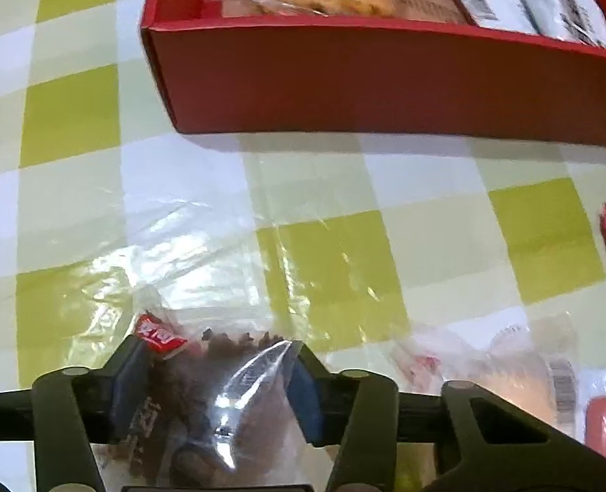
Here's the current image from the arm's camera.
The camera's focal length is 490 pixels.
What's the distance from my viewpoint to the spot at (166, 102)?
Answer: 7.6 inches
How much distance lies between the spot at (579, 253) and the spot at (196, 85), point to point?
Answer: 7.5 inches
Distance, the spot at (336, 318) to the spot at (446, 232)?
Answer: 2.5 inches
Can you measure the spot at (166, 102) to the spot at (510, 159)?
Answer: 6.5 inches
Are the camera and the spot at (446, 232) less than 20 inches apart?
Answer: yes
In this picture, how far from the camera is the spot at (6, 174)?
Answer: 8.1 inches
Is the spot at (510, 159) or the spot at (336, 318) the nearer one?
Answer: the spot at (336, 318)
Estimate the distance between the camera and the spot at (196, 85).
Answer: 7.3 inches
